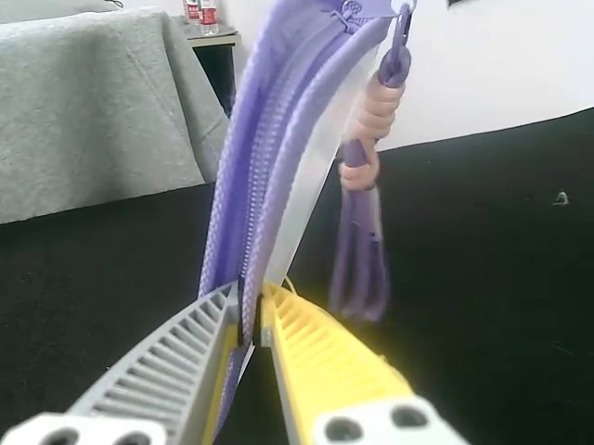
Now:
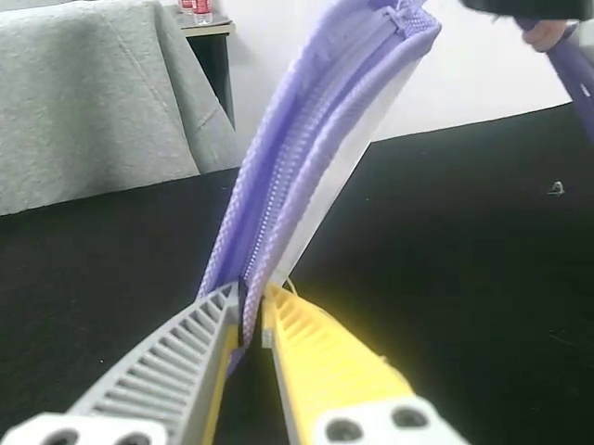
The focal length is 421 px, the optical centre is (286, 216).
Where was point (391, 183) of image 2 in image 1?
[394, 191]
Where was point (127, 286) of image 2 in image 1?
[132, 293]
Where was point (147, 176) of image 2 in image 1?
[153, 184]
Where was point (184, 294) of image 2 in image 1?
[187, 298]
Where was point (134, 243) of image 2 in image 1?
[139, 250]
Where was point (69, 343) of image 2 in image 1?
[74, 348]
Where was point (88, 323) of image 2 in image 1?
[94, 328]
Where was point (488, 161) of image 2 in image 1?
[492, 170]
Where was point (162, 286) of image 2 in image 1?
[167, 293]
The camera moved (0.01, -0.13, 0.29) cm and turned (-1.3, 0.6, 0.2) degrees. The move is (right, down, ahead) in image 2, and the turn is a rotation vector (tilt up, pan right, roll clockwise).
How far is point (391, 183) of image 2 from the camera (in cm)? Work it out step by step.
In image 1: (394, 191)
Lens distortion: small
With the camera's turn undone = (394, 191) rotated by (1.3, -0.6, -0.2) degrees = (389, 181)
Shift in x = 389 - 391 = -2 px, too small to triangulate
Depth by eye ≈ 44.5 cm
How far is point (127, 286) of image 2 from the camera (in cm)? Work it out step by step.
In image 1: (132, 293)
Lens distortion: small
With the camera's turn undone = (132, 293) rotated by (1.3, -0.6, -0.2) degrees = (128, 284)
Shift in y = 284 - 286 = -2 px, too small to triangulate
Depth by eye ≈ 32.5 cm
